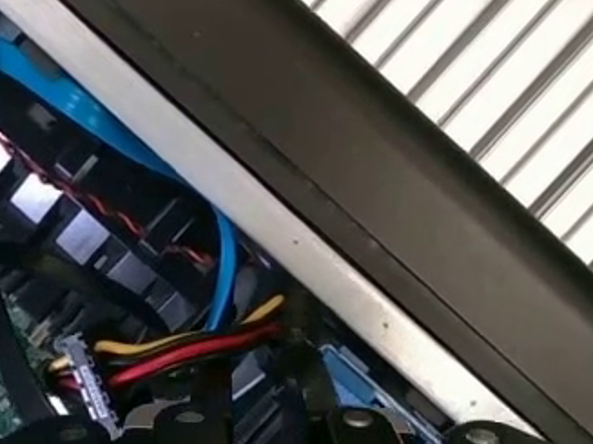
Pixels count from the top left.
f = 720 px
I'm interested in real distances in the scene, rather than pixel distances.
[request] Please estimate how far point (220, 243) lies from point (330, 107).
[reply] 3.2 inches
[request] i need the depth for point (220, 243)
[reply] 9.0 inches
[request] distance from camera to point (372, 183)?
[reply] 6.4 inches
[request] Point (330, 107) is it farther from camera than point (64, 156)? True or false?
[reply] false
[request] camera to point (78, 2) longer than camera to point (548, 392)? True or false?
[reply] false
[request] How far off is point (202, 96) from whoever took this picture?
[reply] 6.2 inches
